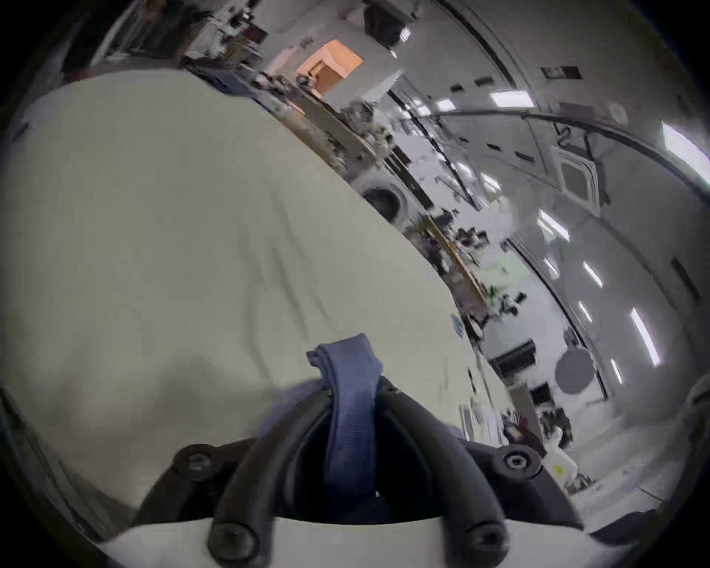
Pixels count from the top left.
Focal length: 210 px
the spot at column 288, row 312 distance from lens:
0.312 m
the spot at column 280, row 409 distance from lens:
0.217 m
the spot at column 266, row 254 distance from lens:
0.333 m
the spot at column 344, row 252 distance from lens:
0.580 m
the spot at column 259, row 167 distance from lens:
0.449 m
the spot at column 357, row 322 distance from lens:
0.449 m
